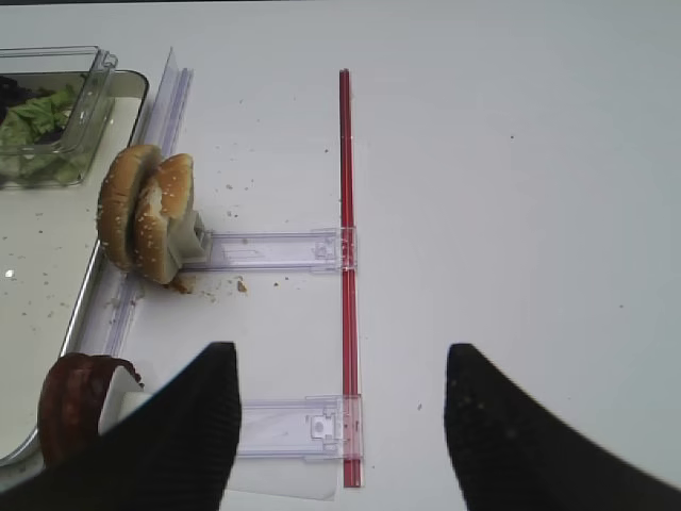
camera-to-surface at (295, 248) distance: 0.408 m.
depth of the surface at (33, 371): 0.350 m.
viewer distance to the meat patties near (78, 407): 0.274 m.
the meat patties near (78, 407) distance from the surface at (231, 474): 0.096 m.
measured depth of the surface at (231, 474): 0.312 m.
